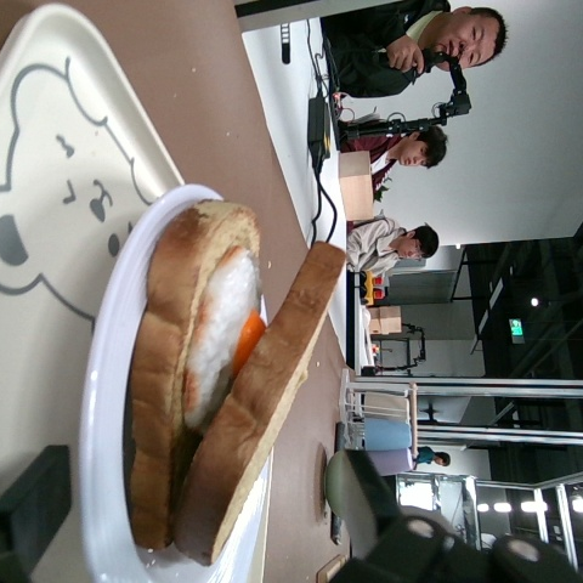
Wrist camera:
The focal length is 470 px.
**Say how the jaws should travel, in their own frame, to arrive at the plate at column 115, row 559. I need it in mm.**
Left by 29 millimetres / down by 23 millimetres / back by 13 millimetres

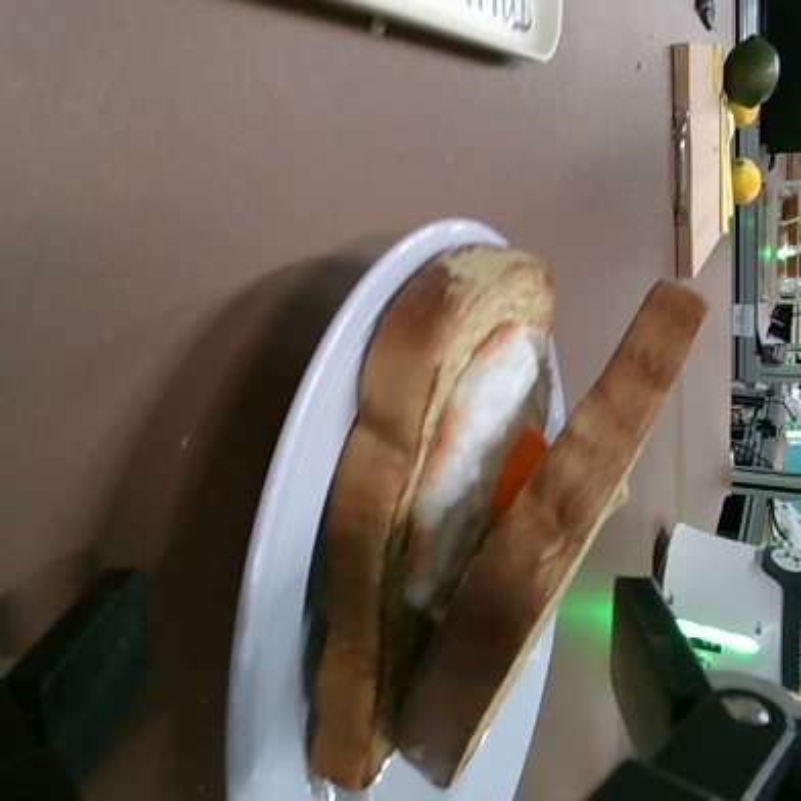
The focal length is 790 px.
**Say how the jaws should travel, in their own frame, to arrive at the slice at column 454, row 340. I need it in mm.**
Right by 16 millimetres / up by 54 millimetres / forward by 39 millimetres

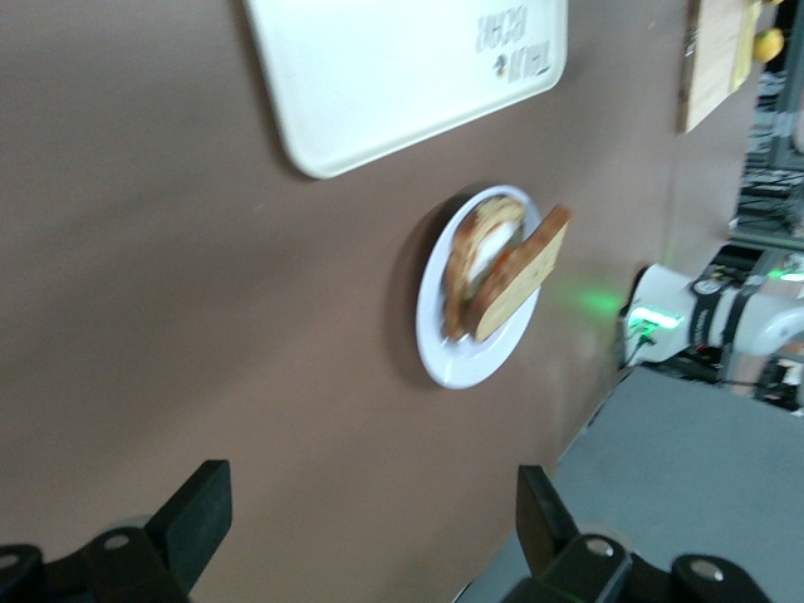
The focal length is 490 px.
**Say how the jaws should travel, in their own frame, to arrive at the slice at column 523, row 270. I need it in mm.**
Right by 121 millimetres / up by 70 millimetres / forward by 305 millimetres

